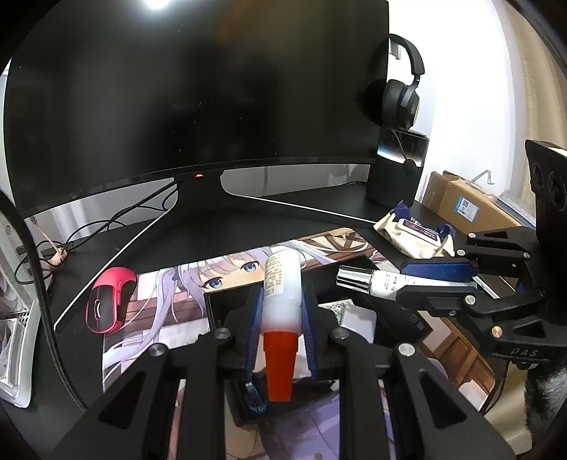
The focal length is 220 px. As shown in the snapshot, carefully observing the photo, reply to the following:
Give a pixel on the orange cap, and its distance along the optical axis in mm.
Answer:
(280,361), 99 mm

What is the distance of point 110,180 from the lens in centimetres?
19.6

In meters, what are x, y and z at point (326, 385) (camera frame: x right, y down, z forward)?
(0.043, 0.144, 0.170)

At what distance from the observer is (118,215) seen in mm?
317

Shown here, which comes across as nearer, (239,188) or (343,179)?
(239,188)

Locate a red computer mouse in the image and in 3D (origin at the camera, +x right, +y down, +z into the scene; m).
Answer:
(108, 304), at (-0.210, 0.084, 0.191)

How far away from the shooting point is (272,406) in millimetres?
152

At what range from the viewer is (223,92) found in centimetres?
20.5

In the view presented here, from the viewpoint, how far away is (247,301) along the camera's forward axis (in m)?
0.10

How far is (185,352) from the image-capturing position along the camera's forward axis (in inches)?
2.82

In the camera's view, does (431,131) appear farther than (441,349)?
Yes

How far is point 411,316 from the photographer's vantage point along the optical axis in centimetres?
17.0

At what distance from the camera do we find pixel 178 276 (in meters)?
0.29

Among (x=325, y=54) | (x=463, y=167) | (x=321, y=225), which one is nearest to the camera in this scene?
(x=325, y=54)

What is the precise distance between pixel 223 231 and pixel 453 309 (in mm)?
359

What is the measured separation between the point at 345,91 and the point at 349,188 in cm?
34.3

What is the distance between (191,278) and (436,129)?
705 millimetres

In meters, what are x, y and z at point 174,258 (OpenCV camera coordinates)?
(-0.171, 0.037, 0.315)

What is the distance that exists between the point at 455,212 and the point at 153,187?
2.407 feet
